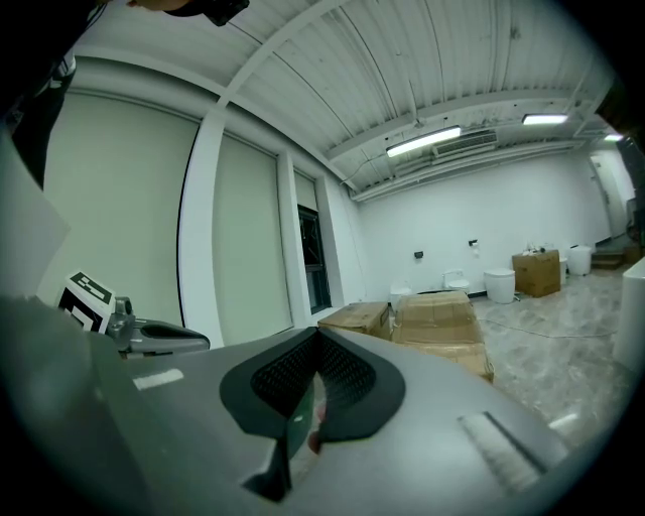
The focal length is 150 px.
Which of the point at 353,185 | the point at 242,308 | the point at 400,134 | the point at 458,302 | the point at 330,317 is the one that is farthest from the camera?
the point at 353,185

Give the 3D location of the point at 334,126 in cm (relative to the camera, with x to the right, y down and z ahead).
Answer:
(20.9, -180.9, 172.3)

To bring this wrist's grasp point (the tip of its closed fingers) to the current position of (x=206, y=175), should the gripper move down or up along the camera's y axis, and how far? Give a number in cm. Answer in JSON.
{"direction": "up", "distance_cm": 67.4}

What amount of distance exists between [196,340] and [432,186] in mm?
3770

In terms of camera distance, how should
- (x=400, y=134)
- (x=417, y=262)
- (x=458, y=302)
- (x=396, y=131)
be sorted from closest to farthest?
1. (x=458, y=302)
2. (x=396, y=131)
3. (x=400, y=134)
4. (x=417, y=262)

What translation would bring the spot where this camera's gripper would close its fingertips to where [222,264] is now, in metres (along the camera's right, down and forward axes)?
(-0.758, -0.006, 0.998)

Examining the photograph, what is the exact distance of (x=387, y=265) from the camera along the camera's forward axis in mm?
3070

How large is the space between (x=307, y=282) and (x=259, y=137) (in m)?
1.94

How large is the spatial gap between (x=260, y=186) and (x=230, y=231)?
65.0 centimetres

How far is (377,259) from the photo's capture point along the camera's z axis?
319.3 centimetres

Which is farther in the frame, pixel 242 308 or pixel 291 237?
pixel 291 237

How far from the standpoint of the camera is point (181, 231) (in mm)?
774

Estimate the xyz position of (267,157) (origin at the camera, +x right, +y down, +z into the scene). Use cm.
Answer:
(-64.2, -126.5, 167.7)

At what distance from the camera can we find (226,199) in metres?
1.20

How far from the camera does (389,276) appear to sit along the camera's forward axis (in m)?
3.04

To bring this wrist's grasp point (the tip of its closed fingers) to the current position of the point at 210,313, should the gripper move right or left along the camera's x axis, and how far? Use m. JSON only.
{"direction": "left", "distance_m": 0.681}

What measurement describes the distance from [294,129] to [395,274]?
307.1 cm

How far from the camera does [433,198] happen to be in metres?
2.54

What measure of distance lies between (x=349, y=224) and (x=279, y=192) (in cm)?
150.2

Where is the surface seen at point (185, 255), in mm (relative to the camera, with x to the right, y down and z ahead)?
(-815, -19, 773)

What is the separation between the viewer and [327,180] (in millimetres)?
2456

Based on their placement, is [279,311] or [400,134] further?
[400,134]

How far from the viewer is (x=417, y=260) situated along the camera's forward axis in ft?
9.00

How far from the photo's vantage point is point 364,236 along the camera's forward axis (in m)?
3.33

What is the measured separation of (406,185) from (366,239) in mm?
1450

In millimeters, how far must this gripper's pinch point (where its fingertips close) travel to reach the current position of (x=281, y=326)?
1514

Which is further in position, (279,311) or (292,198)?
(292,198)
